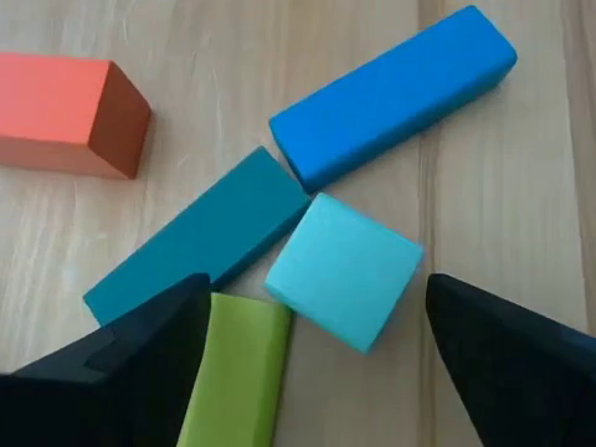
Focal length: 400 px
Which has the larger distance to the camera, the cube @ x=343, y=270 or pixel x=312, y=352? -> Pixel x=312, y=352
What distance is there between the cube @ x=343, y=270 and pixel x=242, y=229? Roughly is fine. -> 4 cm
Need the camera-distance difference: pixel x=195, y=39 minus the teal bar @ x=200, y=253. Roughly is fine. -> 4 cm
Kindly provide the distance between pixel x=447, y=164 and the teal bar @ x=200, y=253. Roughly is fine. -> 8 cm
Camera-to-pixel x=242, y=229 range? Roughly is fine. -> 12 cm
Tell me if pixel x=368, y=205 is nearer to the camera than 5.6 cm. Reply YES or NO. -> NO
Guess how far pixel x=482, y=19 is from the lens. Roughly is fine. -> 13 cm
